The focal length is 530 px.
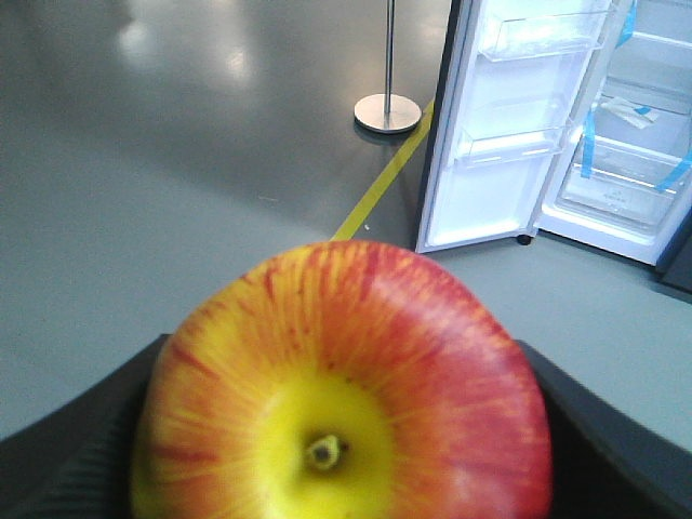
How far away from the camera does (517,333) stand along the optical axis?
1.45 m

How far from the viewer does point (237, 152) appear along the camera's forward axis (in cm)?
201.6

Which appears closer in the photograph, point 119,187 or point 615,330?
point 615,330

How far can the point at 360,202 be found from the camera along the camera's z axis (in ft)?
5.96

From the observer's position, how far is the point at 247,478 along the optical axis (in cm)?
8.1

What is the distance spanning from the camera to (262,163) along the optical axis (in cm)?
196.9

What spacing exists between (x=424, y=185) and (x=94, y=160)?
1.25 m

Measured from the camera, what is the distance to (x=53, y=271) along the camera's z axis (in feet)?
5.14

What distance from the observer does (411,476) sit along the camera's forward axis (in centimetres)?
8.0

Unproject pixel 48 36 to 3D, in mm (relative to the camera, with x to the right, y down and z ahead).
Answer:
(-1467, -1030, 2687)

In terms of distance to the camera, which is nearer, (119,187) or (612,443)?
(612,443)

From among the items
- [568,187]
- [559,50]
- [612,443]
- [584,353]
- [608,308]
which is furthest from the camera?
[568,187]

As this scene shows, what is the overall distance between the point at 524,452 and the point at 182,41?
292.1 cm

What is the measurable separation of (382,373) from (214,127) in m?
2.17

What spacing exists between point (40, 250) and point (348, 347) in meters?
1.79

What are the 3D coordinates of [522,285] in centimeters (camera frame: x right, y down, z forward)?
(51.9, 12.5, 155.5)

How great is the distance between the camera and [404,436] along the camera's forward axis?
8.3 cm

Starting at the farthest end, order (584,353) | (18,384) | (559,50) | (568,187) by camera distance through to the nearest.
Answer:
(568,187), (584,353), (18,384), (559,50)

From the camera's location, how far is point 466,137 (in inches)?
50.51

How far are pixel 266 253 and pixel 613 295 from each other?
3.347 feet

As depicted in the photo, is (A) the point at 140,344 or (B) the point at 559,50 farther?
(A) the point at 140,344

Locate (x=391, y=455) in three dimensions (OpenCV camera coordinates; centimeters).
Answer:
(0.7, 3.3, 8.2)
